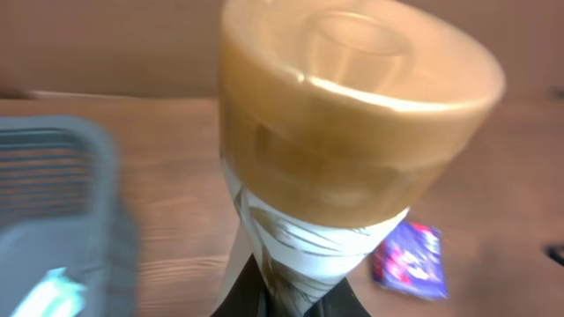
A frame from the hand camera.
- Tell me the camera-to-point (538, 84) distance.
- 31.1 inches
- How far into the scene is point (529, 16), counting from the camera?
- 23.2 inches
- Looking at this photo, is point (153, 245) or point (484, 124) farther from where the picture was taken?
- point (484, 124)
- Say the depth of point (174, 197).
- 23.0 inches
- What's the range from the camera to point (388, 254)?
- 21.2 inches
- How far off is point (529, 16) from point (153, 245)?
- 34.9 inches
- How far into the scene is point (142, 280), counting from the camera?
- 20.0 inches
